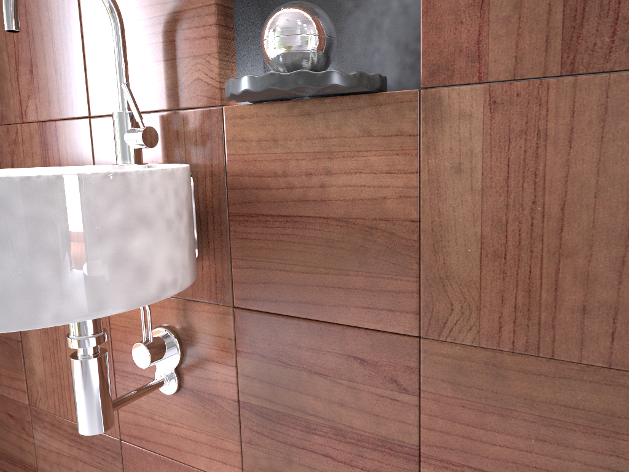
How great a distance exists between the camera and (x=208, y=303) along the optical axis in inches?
35.8

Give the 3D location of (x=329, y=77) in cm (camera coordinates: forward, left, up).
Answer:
(65, -2, 19)

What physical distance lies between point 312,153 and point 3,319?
0.43 metres

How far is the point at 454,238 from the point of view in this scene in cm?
67

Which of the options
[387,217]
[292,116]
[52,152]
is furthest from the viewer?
[52,152]

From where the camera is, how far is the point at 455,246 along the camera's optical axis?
67 cm

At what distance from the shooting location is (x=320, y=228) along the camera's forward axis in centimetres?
77

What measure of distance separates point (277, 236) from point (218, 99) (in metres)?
0.23

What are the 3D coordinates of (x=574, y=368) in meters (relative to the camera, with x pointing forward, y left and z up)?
(0.62, -0.30, -0.15)

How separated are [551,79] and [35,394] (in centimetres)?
122

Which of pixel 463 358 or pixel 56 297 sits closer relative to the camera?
pixel 56 297

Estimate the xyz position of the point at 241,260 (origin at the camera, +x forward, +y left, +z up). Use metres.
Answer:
(0.86, 0.12, -0.04)

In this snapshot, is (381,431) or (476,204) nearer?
(476,204)

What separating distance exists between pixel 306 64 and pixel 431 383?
0.45 meters

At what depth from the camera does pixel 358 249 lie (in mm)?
743

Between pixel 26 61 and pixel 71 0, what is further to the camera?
pixel 26 61

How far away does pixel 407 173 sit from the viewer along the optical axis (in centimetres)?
69

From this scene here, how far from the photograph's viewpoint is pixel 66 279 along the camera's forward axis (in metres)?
0.60

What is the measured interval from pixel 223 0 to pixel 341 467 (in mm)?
722

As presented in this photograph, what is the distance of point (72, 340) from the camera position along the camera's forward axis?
809 millimetres

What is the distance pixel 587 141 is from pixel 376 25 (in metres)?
0.37

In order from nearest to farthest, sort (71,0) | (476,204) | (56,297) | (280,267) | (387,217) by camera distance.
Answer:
(56,297)
(476,204)
(387,217)
(280,267)
(71,0)

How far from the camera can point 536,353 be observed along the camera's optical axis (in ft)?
2.10
